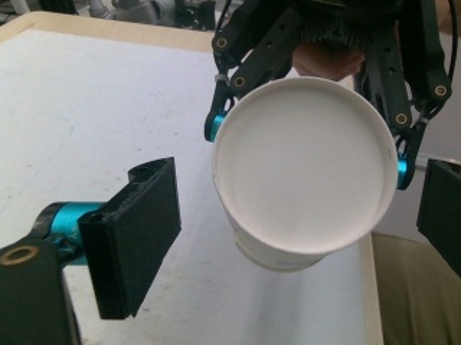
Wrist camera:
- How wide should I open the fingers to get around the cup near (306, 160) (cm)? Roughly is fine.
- Somewhere near 5 cm.
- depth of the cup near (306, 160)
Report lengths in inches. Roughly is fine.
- It's roughly 4 in from the lens.
